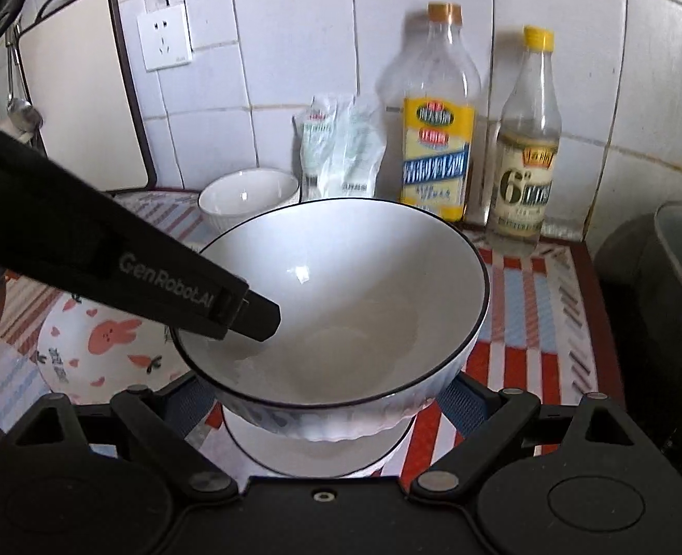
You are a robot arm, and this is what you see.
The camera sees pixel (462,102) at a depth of thirty-three centimetres.
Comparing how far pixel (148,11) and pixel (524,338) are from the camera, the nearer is pixel (524,338).
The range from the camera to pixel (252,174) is forty-six centimetres.
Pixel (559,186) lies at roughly forty centimetres from the camera.
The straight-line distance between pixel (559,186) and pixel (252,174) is thirty-eight centimetres.
